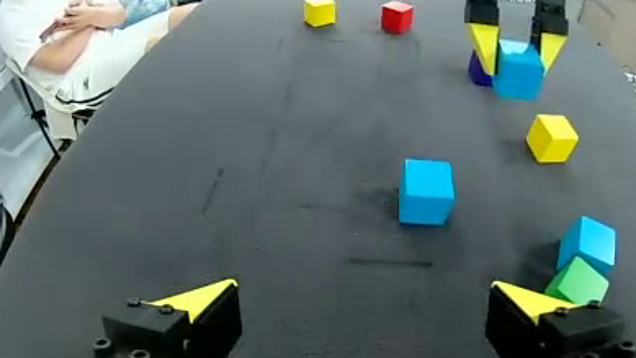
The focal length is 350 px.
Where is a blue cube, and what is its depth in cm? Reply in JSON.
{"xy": [424, 201], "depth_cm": 20.6}
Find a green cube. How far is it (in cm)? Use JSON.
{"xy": [577, 283], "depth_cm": 16.1}
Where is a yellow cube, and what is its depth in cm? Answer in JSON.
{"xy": [551, 138], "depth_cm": 24.7}
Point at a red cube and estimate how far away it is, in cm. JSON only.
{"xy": [396, 10], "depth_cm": 39.5}
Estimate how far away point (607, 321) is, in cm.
6.0
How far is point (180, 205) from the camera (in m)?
0.220
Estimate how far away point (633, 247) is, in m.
0.208
